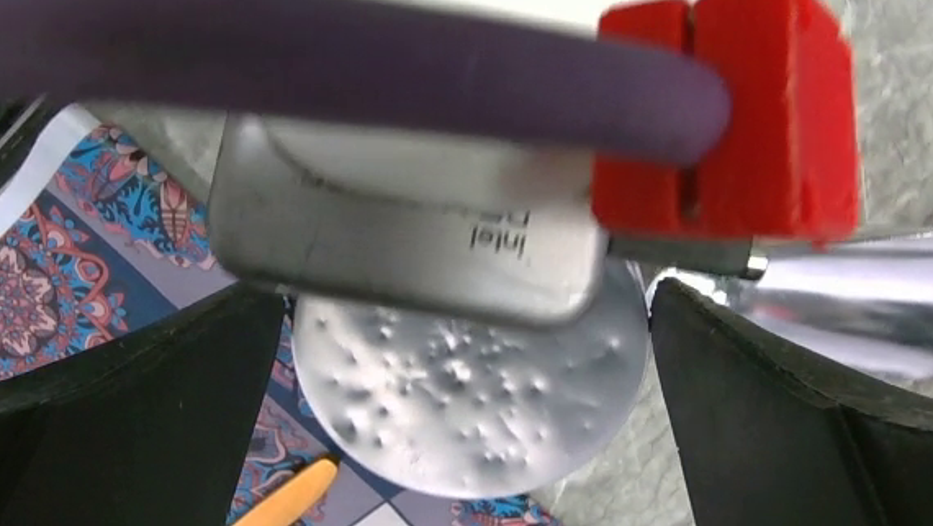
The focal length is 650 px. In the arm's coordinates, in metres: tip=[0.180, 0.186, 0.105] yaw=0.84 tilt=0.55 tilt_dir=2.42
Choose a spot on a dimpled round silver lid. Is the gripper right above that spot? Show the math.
Dimpled round silver lid: pixel (459, 410)
Spot straight below the gripper: (473, 179)
Gap right in the image ~ -0.001 m
Gap up in the image ~ -0.029 m
Image right, in the arm's axes = (cos(yaw), sin(yaw)) = (cos(0.84), sin(0.84)) = (0.667, 0.745)
Image up, in the arm's axes = (-sin(yaw), cos(yaw)) = (-0.745, 0.667)
Move = gap right * image right + gap up * image up = -0.001 * (0.667, 0.745) + (-0.029) * (-0.745, 0.667) = (0.021, -0.020) m
Goal = tip + move = (0.180, 0.186) + (0.021, -0.020) = (0.201, 0.166) m
Length of the move = sqrt(0.021**2 + (-0.020)**2) = 0.029 m
Lined up (within 0.02 m)? 0.029 >= 0.02, so no
